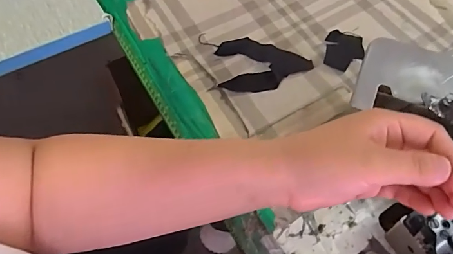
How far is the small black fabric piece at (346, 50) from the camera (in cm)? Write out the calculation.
Endpoints: (344, 32), (344, 72)
Real size ≈ 5.7 cm
Apparent size = 72 - 32 = 40 px
Focal length ≈ 380 px
Distance from the camera = focal length × real size / apparent size = 380 × 5.7 / 40 = 54.1 cm
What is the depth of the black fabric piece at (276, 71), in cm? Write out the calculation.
Endpoints: (216, 55), (301, 55)
Real size ≈ 11.7 cm
Apparent size = 301 - 216 = 85 px
Distance from the camera = focal length × real size / apparent size = 380 × 11.7 / 85 = 52.3 cm
